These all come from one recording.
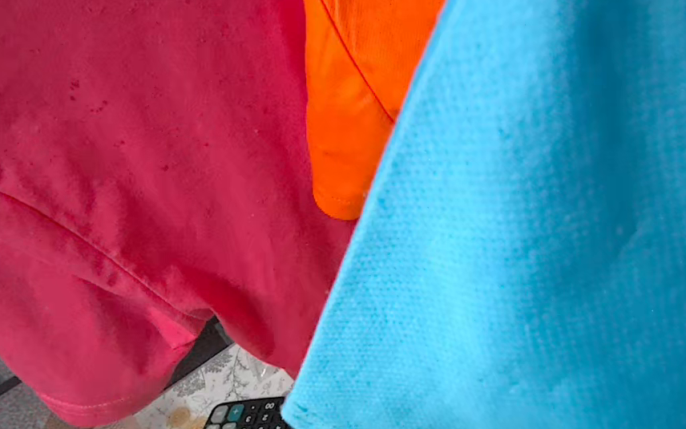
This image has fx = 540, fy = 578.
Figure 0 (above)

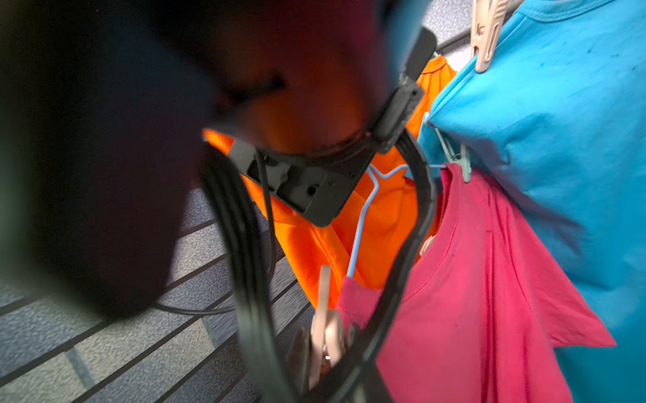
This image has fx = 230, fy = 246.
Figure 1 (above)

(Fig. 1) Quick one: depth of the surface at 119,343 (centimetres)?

40.2 cm

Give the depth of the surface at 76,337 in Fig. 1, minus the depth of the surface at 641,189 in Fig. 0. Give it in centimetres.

27.9 cm

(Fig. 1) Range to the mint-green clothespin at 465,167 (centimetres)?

23.9 cm

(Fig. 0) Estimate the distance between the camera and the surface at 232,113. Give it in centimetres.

29.9 cm

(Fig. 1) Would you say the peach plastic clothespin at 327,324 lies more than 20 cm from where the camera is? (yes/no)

no

